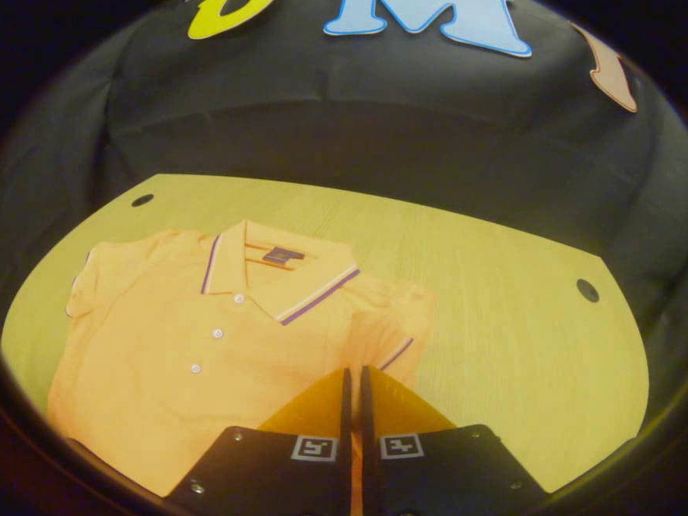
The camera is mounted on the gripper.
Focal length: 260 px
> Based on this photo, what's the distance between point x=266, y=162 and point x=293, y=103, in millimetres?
Approximately 148 millimetres.
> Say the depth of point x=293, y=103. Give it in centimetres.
The depth is 35.8 centimetres.
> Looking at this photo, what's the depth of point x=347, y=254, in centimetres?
27.6 centimetres.
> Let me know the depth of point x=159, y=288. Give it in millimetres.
It's roughly 217 millimetres from the lens.
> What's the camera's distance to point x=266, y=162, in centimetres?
It's 45.0 centimetres away.
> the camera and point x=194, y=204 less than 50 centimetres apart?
Yep
